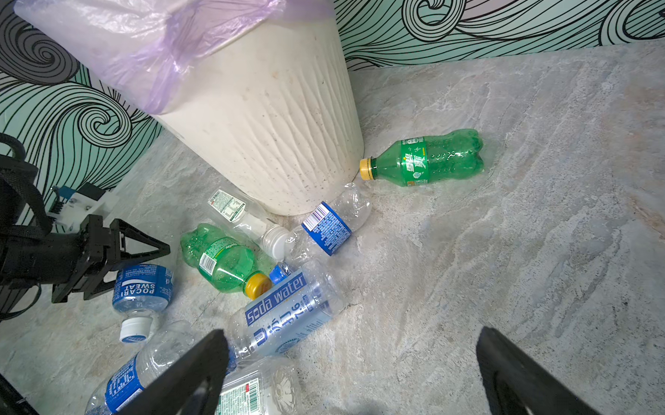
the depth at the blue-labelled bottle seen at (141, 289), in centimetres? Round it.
Approximately 36 centimetres.

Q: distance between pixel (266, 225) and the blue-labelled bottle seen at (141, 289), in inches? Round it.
Approximately 7 inches.

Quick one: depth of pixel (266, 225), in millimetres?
Approximately 365 millimetres.

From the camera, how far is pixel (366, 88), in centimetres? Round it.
Approximately 51 centimetres.

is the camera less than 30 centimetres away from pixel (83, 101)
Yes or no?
No.

